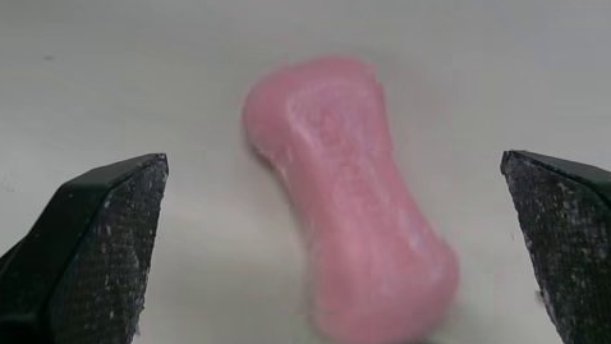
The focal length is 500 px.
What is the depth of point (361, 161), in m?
0.15
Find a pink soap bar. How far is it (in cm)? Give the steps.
Location: (384, 274)
Endpoints: (304, 64), (404, 342)
Apparent size = √((404 - 304)² + (342 - 64)²) = 295 px
True size ≈ 8.8 cm
Distance = focal length · true size / apparent size = 500 · 8.8 / 295 = 14.9 cm
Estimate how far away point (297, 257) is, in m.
0.16
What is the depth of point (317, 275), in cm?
14.3
